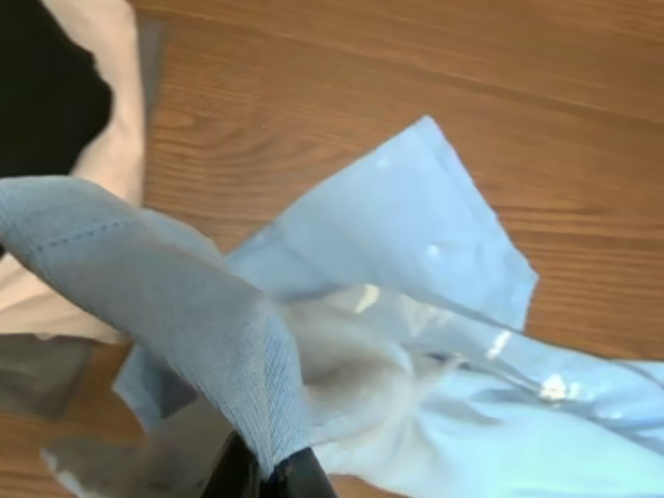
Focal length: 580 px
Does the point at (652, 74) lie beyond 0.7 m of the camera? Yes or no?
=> No
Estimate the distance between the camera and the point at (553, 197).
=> ~0.542 m
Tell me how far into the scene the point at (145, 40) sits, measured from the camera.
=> ~0.452 m
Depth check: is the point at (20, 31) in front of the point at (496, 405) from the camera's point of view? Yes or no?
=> Yes
